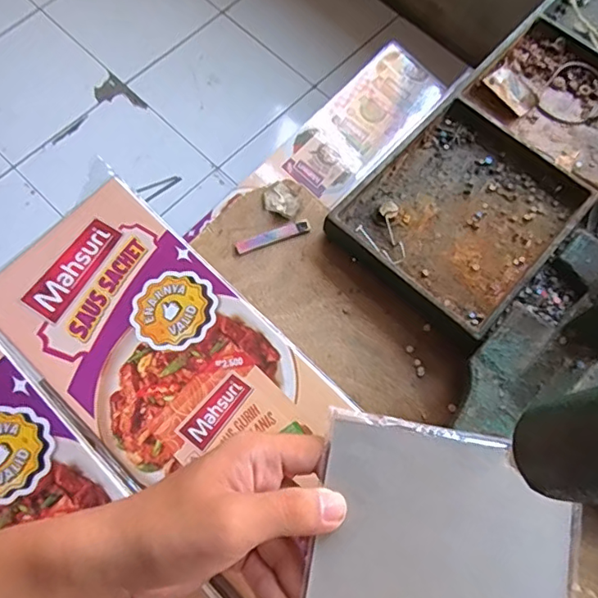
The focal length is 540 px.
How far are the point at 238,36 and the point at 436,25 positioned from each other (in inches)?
21.23

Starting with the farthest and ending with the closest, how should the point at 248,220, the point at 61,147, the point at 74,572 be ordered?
1. the point at 61,147
2. the point at 248,220
3. the point at 74,572

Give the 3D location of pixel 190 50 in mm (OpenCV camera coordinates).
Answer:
(-280, -642, 1394)

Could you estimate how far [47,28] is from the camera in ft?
4.591

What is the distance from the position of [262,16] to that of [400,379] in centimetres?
136.4

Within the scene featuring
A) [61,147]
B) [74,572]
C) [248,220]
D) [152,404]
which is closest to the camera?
[74,572]

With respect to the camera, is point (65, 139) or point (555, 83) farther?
point (65, 139)

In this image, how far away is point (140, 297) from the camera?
1.207 ft

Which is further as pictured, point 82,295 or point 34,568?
point 82,295

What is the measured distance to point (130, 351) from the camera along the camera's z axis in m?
0.358

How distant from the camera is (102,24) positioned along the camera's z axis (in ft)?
4.628

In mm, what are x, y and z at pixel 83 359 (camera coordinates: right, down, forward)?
(-143, 40, 359)

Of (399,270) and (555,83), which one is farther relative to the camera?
(555,83)

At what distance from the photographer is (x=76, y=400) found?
353 mm

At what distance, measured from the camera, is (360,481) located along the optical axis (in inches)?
10.93

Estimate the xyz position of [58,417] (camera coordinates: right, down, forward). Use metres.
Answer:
(-0.145, 0.071, 0.324)

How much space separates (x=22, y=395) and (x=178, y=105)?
3.778 feet

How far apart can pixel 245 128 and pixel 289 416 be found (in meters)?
1.103

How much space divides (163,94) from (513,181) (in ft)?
3.762

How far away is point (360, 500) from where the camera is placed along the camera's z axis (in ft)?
0.902

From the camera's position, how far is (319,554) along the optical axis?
269mm

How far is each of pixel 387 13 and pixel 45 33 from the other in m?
0.901

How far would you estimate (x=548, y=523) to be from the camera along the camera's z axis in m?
0.272
